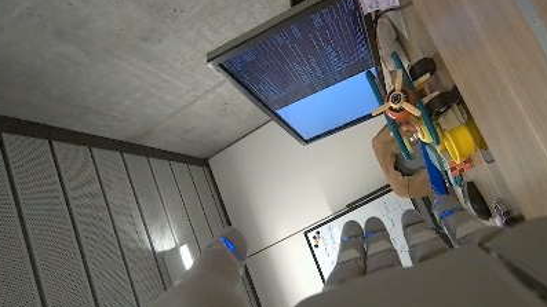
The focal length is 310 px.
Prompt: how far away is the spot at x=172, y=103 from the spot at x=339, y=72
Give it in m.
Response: 1.285 m

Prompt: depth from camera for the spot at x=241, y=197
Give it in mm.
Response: 2568 mm

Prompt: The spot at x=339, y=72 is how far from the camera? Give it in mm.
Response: 866 mm

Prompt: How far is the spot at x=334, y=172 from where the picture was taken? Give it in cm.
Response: 227.3 cm

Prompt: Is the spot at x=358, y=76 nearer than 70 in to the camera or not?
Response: Yes

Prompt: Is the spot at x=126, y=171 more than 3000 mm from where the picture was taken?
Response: No

